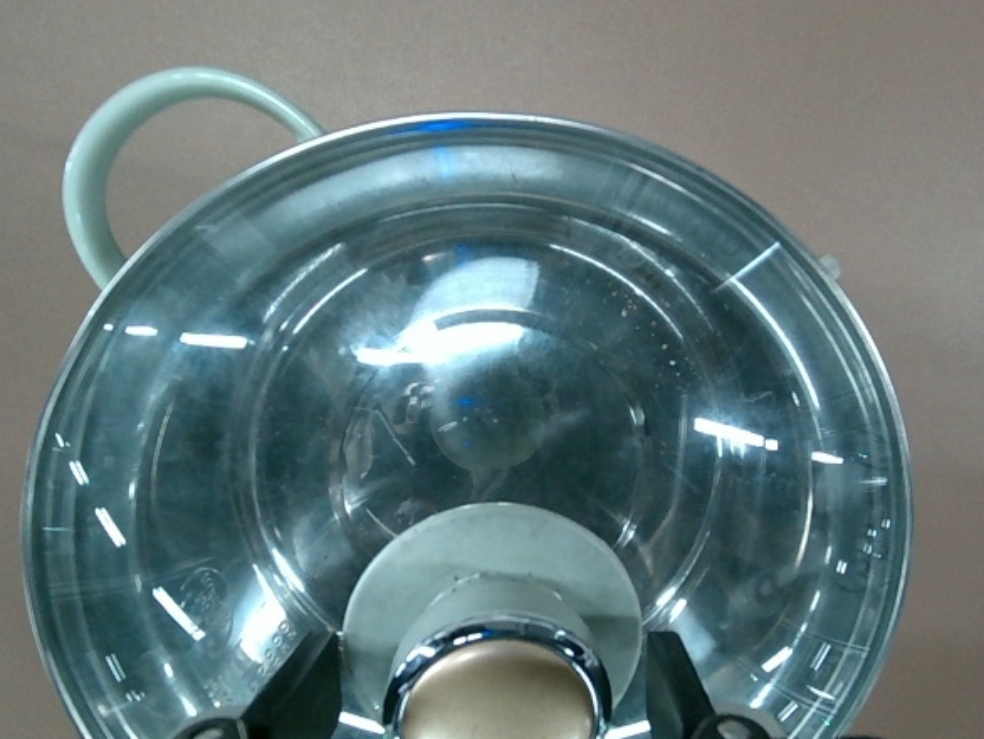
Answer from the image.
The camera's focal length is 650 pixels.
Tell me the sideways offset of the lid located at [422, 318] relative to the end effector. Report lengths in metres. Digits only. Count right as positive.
-0.023
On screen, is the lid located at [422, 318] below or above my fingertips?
above
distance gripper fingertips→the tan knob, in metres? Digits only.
0.040
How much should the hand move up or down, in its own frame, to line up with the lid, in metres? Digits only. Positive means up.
0.087
